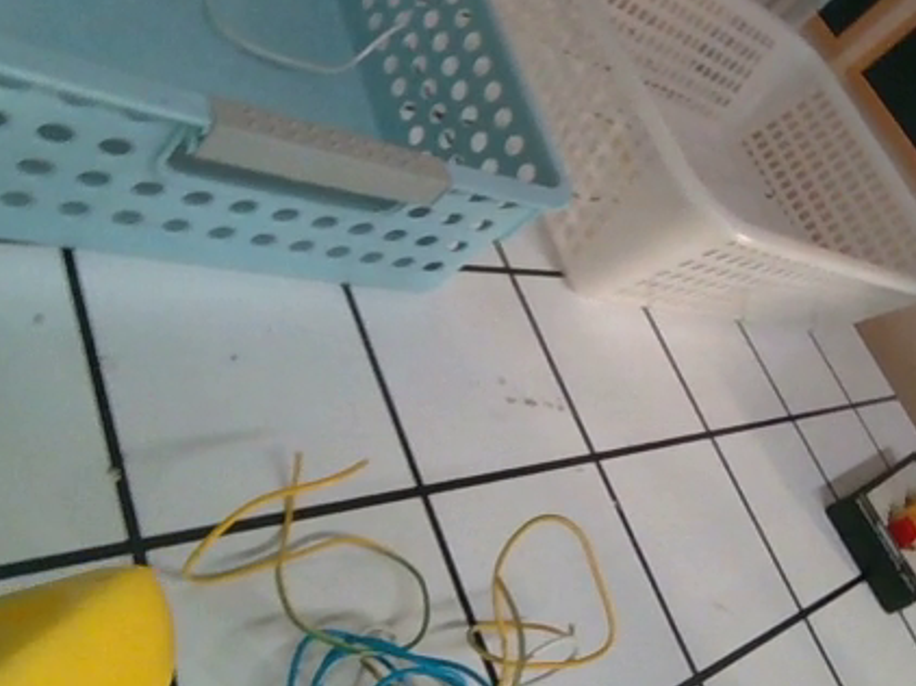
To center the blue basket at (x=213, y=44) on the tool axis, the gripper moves six inches to the left and zero inches up.
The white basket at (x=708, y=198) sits eleven inches from the gripper's fingertips.
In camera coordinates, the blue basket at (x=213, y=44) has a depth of fourteen inches.
